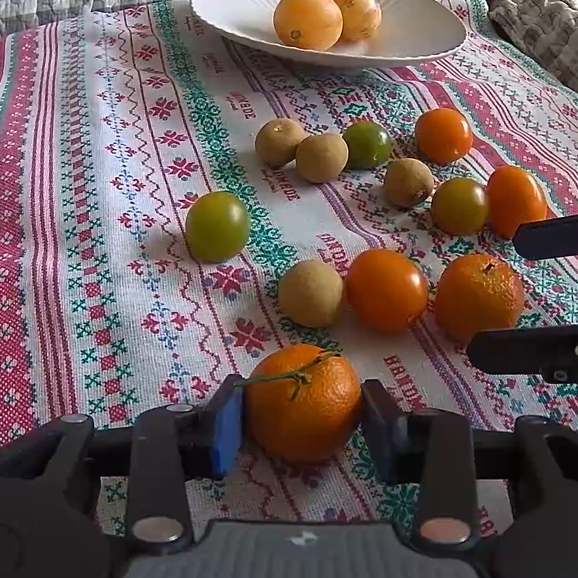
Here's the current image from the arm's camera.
Q1. Which would survive longer if the image were gradually cropped from the left: the green tomato at (217, 220) or the orange tomato at (388, 290)?
A1. The orange tomato.

Q2. Suppose a camera move to centre the orange tomato at (388, 290) is too large. Which side of centre will the orange tomato at (388, 290) end up on, left or right?
A2. Left.

Q3. In a left-right mirrored copy of the photo, which side of the tan round fruit at (311, 287) is the green tomato at (217, 220) on, left or right?
A3. Right.

